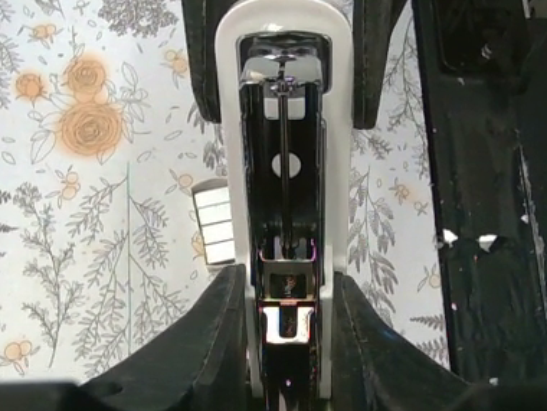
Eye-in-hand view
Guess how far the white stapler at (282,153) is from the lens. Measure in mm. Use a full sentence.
The z-distance from the camera to the white stapler at (282,153) is 124 millimeters.
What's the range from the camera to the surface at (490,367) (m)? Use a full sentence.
From the viewpoint of this photo, the surface at (490,367) is 0.348 meters away.
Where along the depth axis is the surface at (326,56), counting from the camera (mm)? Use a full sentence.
From the viewpoint of this photo, the surface at (326,56) is 121 millimeters away.
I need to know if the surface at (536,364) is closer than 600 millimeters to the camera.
yes
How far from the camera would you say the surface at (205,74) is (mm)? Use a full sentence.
The estimated depth of the surface at (205,74) from the camera is 123 millimeters.
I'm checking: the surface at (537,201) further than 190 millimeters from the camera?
yes
